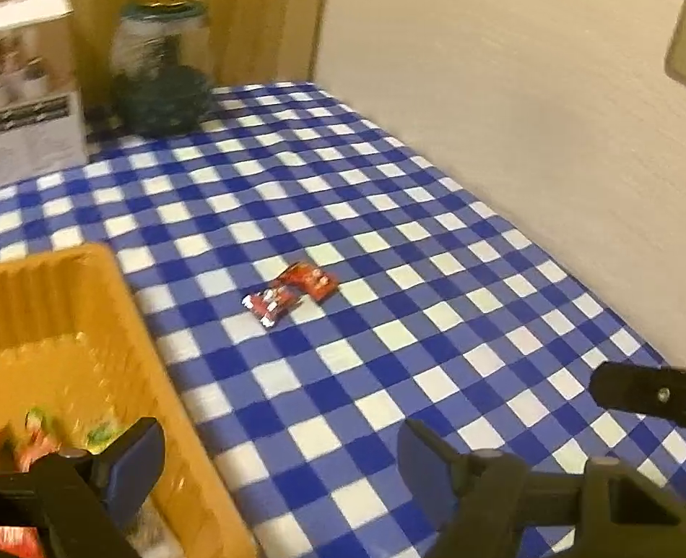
Identify whichever of the surface at [384, 89] and the surface at [141, 345] lies farther from the camera.
The surface at [384, 89].
Give an estimate of the distance between the surface at [384, 89] and the orange tray at [145, 348].
551mm.
What depth does the camera see the surface at [79, 548] at?
61mm.
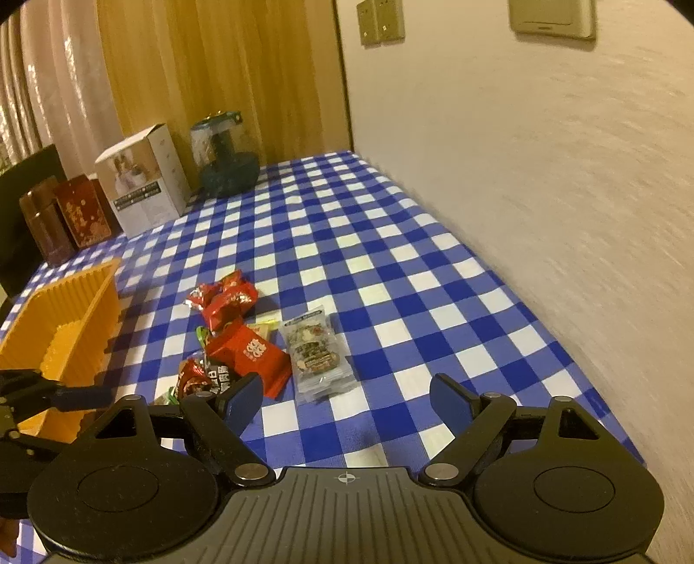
Identify whichever of the white box at [143, 178] and the cream wall at [521, 174] lies farther from the camera.
The white box.
Give an estimate of the distance between the surface at [534, 405] and the dark green jar at [226, 161].
616mm.
What depth does the camera see the dark green jar at [226, 161] at?
554mm.
